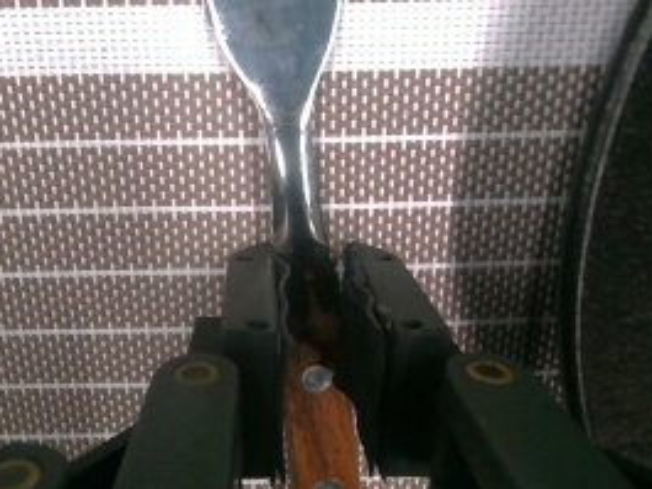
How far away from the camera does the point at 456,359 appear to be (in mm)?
73

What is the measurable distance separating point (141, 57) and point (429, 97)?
5.2 cm

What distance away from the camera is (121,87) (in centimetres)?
9.3

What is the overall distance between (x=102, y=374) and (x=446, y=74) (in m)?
0.091

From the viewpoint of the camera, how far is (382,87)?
99 mm

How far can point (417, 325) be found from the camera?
0.251ft

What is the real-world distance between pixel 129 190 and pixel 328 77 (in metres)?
0.043

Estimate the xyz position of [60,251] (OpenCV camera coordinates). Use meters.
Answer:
(-0.053, 0.001, 0.101)

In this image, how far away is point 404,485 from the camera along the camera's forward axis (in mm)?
124

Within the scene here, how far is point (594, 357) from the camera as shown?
97 millimetres

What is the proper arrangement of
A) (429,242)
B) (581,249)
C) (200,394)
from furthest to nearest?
(429,242) → (581,249) → (200,394)

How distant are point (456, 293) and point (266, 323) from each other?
0.170 feet

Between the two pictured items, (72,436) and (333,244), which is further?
(72,436)

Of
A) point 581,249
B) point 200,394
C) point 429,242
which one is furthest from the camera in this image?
point 429,242

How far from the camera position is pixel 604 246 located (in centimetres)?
9.2

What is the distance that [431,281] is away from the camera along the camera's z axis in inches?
4.37

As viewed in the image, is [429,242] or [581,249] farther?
[429,242]

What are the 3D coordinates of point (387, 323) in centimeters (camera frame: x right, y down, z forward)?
(0.8, 1.1, 7.7)

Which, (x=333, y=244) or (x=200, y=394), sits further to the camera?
(x=333, y=244)

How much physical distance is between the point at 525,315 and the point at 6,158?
10.8cm

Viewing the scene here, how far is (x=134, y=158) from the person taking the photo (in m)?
0.097

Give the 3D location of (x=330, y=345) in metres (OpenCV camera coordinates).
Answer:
(0.001, 0.017, 0.091)

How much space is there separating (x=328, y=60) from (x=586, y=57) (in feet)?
0.152
